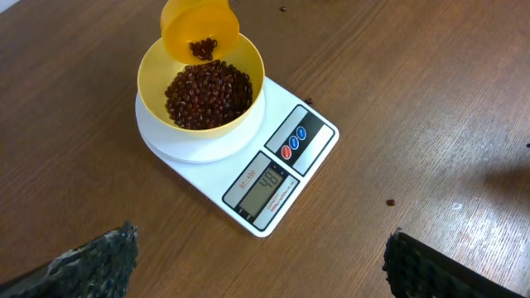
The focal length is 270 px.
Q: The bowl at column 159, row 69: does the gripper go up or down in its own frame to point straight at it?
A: In gripper coordinates, the vertical direction toward the bowl at column 159, row 69 is up.
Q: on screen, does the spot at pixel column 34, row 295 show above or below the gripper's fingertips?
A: The spot at pixel column 34, row 295 appears below the gripper's fingertips in the picture.
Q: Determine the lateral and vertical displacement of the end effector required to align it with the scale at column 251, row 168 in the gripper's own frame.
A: Aligning the claw with the scale at column 251, row 168 in the end effector's frame takes 1.5 cm to the left and 7.4 cm down.
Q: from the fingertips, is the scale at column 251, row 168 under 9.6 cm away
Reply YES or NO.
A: NO.
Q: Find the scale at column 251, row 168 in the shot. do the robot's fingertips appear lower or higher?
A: In the shot, the robot's fingertips appear lower than the scale at column 251, row 168.
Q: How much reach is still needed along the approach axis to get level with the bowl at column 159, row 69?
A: That'd be 21.5 cm.
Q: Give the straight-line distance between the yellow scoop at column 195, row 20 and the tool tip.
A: About 18.2 cm from the yellow scoop at column 195, row 20.
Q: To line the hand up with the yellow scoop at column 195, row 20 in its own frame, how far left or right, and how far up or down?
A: Move 5.3 cm to the left and 7.1 cm up.
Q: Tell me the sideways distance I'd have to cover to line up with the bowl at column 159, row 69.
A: My estimate is 11.0 cm to the left.
